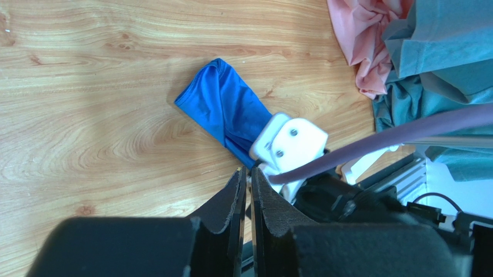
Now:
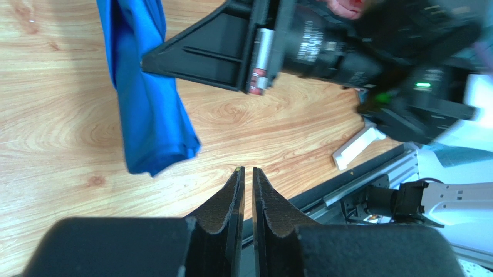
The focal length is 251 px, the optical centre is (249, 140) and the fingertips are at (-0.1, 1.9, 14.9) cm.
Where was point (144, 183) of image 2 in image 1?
[139, 210]
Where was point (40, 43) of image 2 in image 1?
[18, 56]
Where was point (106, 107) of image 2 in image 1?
[96, 129]
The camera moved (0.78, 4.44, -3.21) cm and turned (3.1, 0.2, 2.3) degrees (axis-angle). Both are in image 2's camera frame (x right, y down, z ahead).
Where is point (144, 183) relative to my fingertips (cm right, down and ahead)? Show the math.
In image 1: (139, 210)
Lens distortion: small
Corrected for the turn = (139, 210) rotated by (-3.1, -0.2, -2.3) degrees = (139, 229)
Parallax in y = 229 - 183 = 46 px
Pixels from centre = 229 - 140 = 89 px
Depth = (focal length * move down - pixels from centre * move ahead) / parallax = (251 * 4.44 - 89 * (-3.21)) / 46 = (1114.44 - (-285.69)) / 46 = 1400.13 / 46 = 30.4 cm
Right of the camera = (x - centre x) * depth / focal length = (144 - 249) * 30.4 / 251 = -12.7 cm
Down from the camera = (y - centre y) * depth / focal length = (183 - 140) * 30.4 / 251 = 5.2 cm
From the fingertips = (right, down, depth) - fingertips = (-12.7, 5.2, 30.4) - (-0.1, 1.9, 14.9) = (-12.6, 3.3, 15.5) cm
Between the fingers? no
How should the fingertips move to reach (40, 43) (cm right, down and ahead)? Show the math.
In image 1: (18, 56)
Lens distortion: small
Corrected for the turn = (18, 56) rotated by (-3.1, -0.2, -2.3) degrees = (17, 80)
Parallax in y = 80 - 43 = 37 px
Pixels from centre = 80 - 140 = -60 px
Depth = (focal length * move down - pixels from centre * move ahead) / parallax = (251 * 4.44 - (-60) * (-3.21)) / 37 = (1114.44 - 192.6) / 37 = 921.84 / 37 = 24.9 cm
Right of the camera: about -21.1 cm
Down from the camera: about -9.8 cm
From the fingertips = (right, down, depth) - fingertips = (-21.1, -9.8, 24.9) - (-0.1, 1.9, 14.9) = (-21.0, -11.7, 10.0) cm
Between the fingers? no
